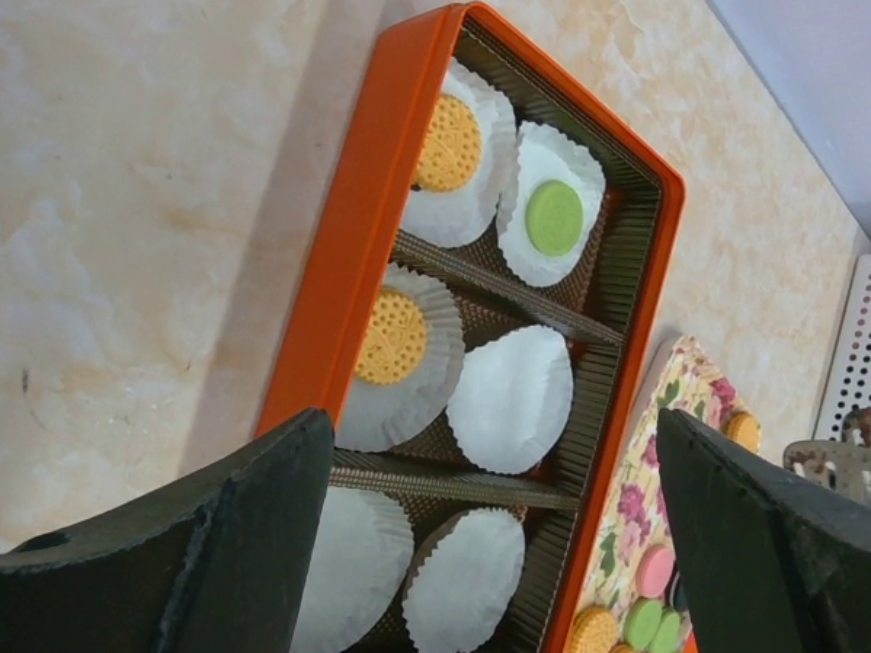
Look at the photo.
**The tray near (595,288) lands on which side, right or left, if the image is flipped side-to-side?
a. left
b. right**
a

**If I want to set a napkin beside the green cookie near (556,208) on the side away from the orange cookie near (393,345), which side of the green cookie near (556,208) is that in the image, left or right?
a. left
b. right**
b

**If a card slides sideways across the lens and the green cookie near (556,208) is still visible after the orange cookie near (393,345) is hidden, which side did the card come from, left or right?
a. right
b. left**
b

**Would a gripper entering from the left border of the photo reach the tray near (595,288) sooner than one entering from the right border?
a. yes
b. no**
b

